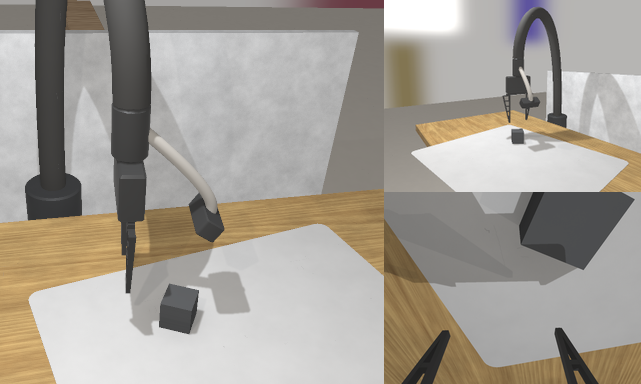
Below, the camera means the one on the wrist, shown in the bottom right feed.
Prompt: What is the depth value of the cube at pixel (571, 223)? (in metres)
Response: 0.082 m

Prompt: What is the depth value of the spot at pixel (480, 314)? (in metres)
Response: 0.168 m

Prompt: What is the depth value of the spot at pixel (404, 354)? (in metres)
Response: 0.206 m

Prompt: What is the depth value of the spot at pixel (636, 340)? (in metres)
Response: 0.187 m

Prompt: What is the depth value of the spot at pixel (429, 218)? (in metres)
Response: 0.118 m

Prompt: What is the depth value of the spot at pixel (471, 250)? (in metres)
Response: 0.131 m

